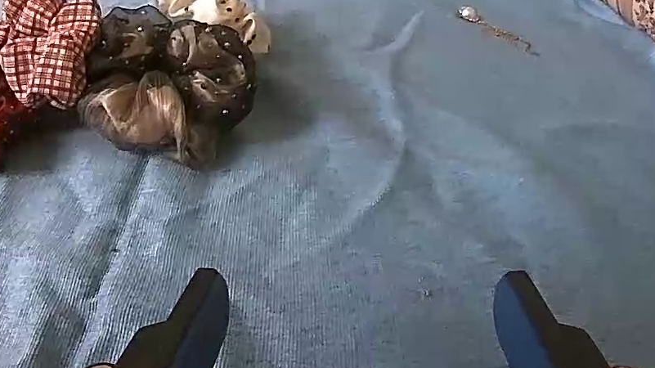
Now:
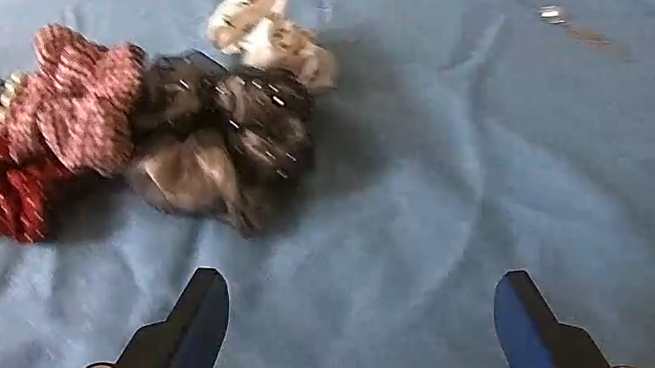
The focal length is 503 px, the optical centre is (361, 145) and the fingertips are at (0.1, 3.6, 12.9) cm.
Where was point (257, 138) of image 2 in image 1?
[205, 79]
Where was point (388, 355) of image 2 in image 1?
[324, 268]
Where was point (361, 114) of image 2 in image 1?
[291, 79]
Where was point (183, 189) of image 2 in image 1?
[134, 121]
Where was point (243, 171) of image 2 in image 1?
[190, 108]
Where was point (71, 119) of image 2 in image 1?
[32, 54]
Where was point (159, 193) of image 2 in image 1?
[110, 124]
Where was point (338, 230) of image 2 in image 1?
[273, 167]
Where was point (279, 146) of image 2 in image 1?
[224, 88]
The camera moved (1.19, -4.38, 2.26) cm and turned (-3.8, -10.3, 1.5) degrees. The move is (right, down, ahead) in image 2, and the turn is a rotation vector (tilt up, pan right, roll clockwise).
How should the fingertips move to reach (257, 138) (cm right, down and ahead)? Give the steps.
In image 1: (205, 79)
Lens distortion: small
Corrected for the turn = (205, 79) rotated by (3.8, 10.3, -1.5) degrees = (297, 51)
Parallax in y = 51 − 138 = -87 px
Pixels from centre = 51 − 145 = -94 px
Depth = (focal length × move down − pixels from centre × move ahead) ÷ parallax = (503 × (-4.38) − (-94) × 2.26) ÷ (-87) = (-2203.14 − (-212.44)) ÷ (-87) = -1990.7 ÷ (-87) = 22.9 cm
Right of the camera = (x − centre x) × depth ÷ focal length = (257 − 361) × 22.9 ÷ 503 = -4.7 cm
Down from the camera = (y − centre y) × depth ÷ focal length = (138 − 145) × 22.9 ÷ 503 = -0.3 cm
From the fingertips = (right, down, depth) − fingertips = (-4.7, -0.3, 22.9) − (0.1, 3.6, 12.9) = (-4.8, -3.9, 10.0) cm
If I closed now, would that point be between the fingertips? no
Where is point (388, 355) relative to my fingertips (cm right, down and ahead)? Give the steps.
In image 1: (324, 268)
Lens distortion: too large to triangulate
Depth ≈ 17.9 cm
Right of the camera ≈ 1.1 cm
Down from the camera ≈ 8.0 cm
From the fingertips = (right, down, depth) − fingertips = (1.1, 8.0, 17.9) − (0.1, 3.6, 12.9) = (1.0, 4.4, 5.0) cm
If I closed now, would that point be between the fingertips? no
